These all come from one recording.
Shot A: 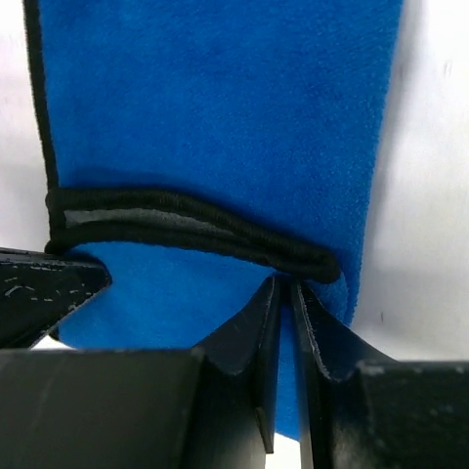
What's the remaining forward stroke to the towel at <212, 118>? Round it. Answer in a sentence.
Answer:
Projected onto the approach axis, the distance from the fingertips to the towel at <212, 118> comes to 4 centimeters.
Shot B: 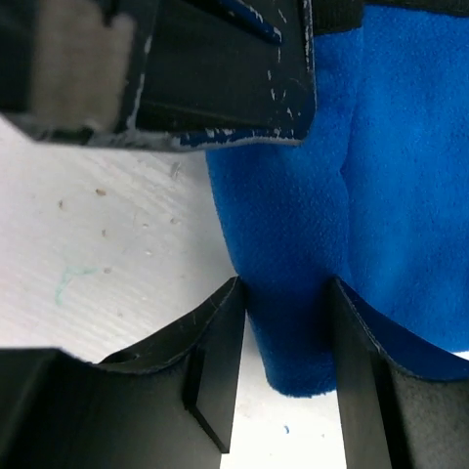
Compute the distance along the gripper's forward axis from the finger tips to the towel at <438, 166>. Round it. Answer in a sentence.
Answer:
Counting only the direction the gripper points, the towel at <438, 166> is ahead of the jaw tips by 3 centimeters.
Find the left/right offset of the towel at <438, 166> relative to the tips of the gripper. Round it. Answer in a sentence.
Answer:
The horizontal offset in the image from the tool tip to the towel at <438, 166> is 6 centimeters right.
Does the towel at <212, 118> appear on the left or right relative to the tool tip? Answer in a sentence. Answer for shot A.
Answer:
Relative to the gripper, the towel at <212, 118> is on the left.
